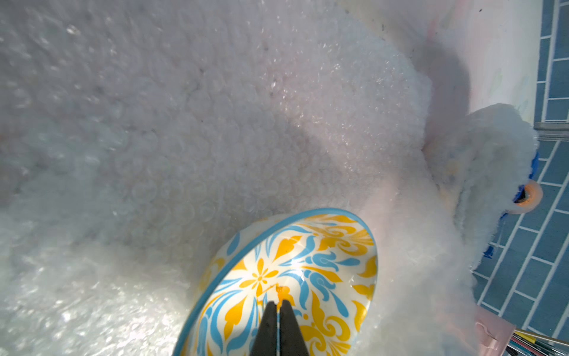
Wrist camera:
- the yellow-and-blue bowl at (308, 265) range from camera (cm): 13
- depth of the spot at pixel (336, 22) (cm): 12
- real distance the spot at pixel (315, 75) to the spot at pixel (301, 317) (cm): 15
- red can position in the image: Red can not found.
